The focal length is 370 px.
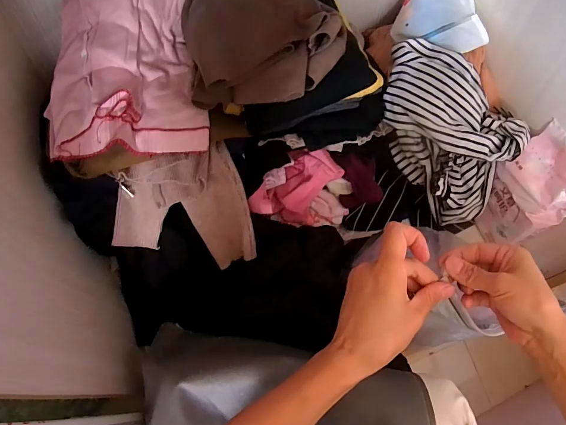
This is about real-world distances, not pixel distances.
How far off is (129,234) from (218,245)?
5.37 inches

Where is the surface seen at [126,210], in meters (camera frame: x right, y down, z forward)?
(-0.216, -0.011, 0.477)

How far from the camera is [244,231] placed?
1.741 ft

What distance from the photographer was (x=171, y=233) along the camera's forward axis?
0.54 meters

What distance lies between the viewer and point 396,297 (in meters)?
0.25

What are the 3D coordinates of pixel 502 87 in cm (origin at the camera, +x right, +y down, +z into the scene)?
(38.3, -25.1, 56.7)

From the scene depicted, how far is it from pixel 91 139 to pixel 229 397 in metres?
0.34

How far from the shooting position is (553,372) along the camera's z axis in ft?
0.71

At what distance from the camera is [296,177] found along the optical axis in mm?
585

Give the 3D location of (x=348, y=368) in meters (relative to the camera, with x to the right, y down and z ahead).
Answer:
(0.047, 0.115, 0.252)

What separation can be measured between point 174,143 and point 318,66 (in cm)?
19.6

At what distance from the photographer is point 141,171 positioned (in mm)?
482

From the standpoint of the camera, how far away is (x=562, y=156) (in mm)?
458

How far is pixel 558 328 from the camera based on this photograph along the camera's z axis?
216 mm

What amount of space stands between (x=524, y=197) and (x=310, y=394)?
0.48 meters

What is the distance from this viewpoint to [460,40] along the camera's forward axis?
51.2 cm
